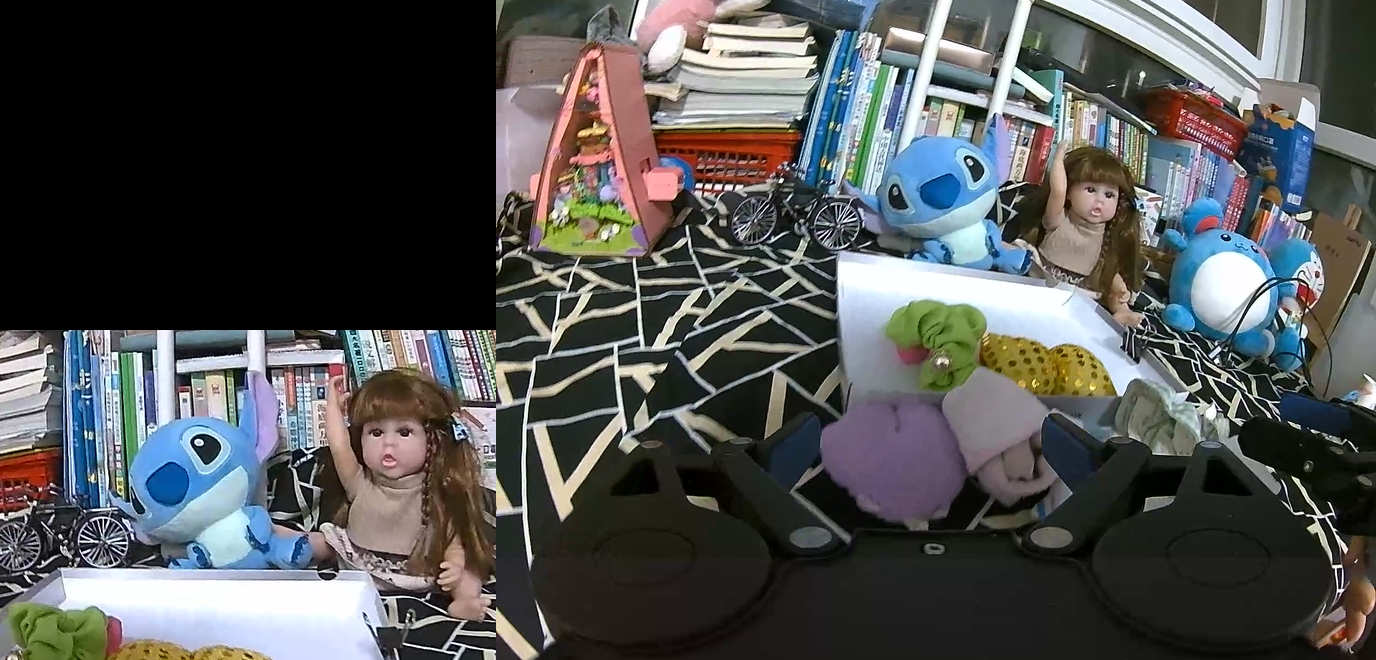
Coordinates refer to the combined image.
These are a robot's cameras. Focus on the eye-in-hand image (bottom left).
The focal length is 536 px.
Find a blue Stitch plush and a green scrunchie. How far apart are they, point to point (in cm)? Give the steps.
Blue Stitch plush: at (202, 490), depth ~ 52.3 cm
Green scrunchie: at (59, 643), depth ~ 33.9 cm
Gap in the image plane ~ 16.0 cm
Depth gap = 52.3 - 33.9 = 18.4 cm
Distance = sqrt(gap in the image plane**2 + depth gap**2) = sqrt(16.0**2 + 18.4**2) = 24.4 cm
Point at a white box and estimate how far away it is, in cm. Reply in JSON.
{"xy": [231, 604], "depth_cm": 48.6}
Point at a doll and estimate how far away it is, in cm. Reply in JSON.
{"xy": [403, 490], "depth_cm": 48.7}
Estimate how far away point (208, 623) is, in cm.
45.3
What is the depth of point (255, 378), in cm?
56.2
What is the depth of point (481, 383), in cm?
56.5
